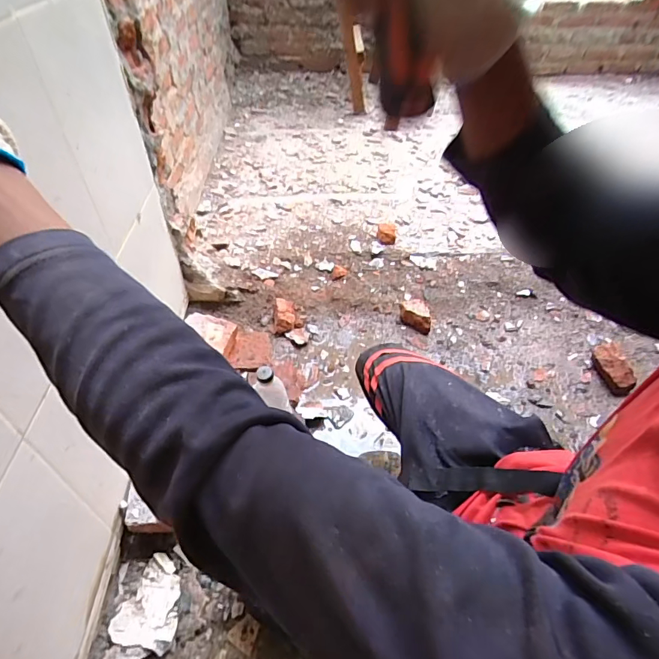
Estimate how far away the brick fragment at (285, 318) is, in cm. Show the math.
Opposite edges: (281, 297), (281, 334)
Real span ≈ 9.3 cm
Span in the image = 334 − 297 = 37 px
Focal length ≈ 430 px
Distance = focal length × real span / span in the image = 430 × 9.3 / 37 = 108.1 cm
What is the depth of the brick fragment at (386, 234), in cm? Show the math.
Opposite edges: (386, 223), (386, 245)
Real span ≈ 6.9 cm
Span in the image = 245 − 223 = 22 px
Distance = focal length × real span / span in the image = 430 × 6.9 / 22 = 134.9 cm
